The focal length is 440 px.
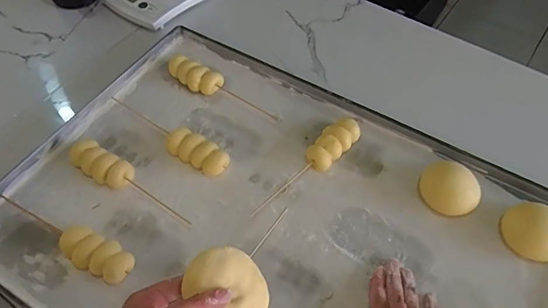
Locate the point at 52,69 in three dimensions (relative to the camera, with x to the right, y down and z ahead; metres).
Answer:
(-0.324, -0.123, 0.648)

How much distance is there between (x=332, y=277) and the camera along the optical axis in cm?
46.9

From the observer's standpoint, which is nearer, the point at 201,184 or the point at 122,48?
the point at 201,184

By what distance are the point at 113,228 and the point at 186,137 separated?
13.6 centimetres

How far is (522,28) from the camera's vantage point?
199.1cm

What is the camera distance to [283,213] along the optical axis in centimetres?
51.0

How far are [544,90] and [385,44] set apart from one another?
236 millimetres

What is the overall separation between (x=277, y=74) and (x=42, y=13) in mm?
399

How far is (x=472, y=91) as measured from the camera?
66.5 centimetres

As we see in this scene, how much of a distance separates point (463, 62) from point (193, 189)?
1.485 feet

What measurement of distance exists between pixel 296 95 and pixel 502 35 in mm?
1706

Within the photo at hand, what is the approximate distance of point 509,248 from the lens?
1.602 ft

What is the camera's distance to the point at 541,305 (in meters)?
0.45

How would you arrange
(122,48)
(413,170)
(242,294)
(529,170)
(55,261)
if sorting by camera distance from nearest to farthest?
(242,294) < (55,261) < (413,170) < (529,170) < (122,48)

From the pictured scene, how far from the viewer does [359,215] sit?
513 millimetres

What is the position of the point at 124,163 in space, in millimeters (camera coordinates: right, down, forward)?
(-178, 11, 527)

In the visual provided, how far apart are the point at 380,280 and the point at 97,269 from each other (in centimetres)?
29.4

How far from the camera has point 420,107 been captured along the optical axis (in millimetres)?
661

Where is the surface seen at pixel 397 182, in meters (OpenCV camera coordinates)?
(0.150, 0.035, 0.536)

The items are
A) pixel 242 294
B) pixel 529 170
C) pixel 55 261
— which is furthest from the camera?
pixel 529 170

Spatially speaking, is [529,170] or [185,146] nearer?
[185,146]

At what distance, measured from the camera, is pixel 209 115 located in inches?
23.59

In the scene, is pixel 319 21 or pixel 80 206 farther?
pixel 319 21
